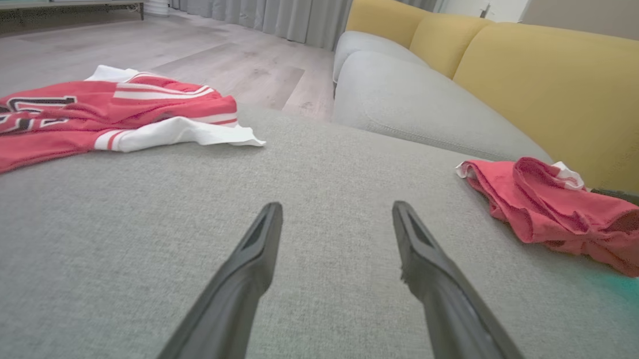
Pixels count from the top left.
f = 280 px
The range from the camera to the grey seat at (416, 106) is 714mm.
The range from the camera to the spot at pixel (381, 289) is 189mm.
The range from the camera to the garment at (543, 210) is 242mm.
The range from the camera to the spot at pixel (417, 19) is 2491mm.
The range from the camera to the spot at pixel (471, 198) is 308mm.
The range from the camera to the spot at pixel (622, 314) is 210mm.
